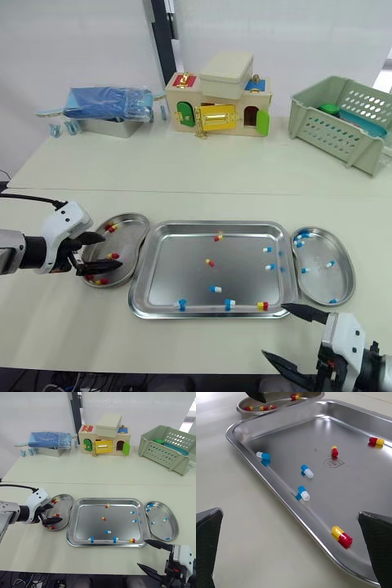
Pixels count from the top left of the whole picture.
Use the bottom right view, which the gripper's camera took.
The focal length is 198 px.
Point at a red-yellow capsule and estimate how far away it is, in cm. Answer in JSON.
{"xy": [341, 535], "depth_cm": 16.1}
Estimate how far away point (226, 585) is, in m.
0.150
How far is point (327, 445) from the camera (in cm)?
28.5
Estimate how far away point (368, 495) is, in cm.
20.4
